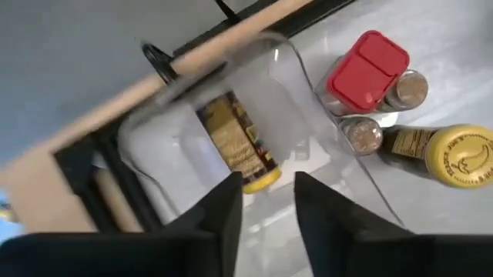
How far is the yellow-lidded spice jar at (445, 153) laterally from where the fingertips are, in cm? Right 14 cm
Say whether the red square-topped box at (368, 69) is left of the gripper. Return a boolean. False
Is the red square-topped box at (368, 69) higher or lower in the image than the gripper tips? Higher
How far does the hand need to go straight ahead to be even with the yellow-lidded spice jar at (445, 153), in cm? ~8 cm
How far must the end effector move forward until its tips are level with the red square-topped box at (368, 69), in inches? ~5 in
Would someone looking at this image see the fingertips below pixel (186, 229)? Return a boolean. False
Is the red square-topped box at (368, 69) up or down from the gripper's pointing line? Up
